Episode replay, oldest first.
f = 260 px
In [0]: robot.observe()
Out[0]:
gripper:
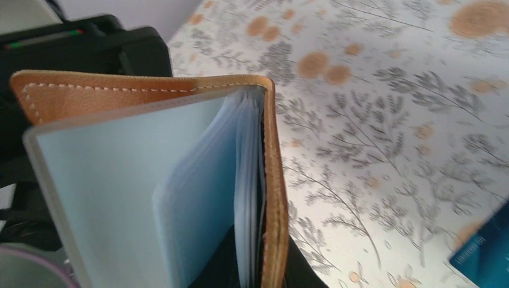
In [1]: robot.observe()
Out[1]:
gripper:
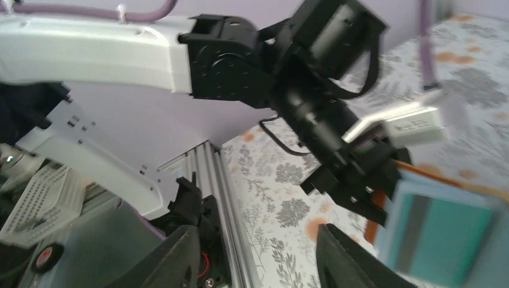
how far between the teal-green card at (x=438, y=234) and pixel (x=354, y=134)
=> ~0.098 m
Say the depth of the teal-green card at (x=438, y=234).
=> ~0.194 m
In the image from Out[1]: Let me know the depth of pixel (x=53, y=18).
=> ~0.221 m
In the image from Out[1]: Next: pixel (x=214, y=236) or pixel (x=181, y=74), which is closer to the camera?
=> pixel (x=181, y=74)
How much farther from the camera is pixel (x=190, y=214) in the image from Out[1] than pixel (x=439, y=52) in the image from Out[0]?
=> 0.142 m
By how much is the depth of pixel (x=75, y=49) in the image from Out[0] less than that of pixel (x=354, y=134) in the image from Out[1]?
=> 0.094 m
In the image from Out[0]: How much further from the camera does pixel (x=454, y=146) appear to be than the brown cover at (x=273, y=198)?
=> ~0.152 m
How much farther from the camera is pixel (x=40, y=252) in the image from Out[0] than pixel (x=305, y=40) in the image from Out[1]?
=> 0.106 m
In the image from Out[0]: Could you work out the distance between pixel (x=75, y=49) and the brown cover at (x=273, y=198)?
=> ~0.108 m
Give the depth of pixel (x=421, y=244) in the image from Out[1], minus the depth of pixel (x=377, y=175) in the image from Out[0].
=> -0.049 m
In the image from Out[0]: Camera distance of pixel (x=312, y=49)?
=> ~0.351 m
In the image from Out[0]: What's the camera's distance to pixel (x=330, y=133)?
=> ~0.292 m
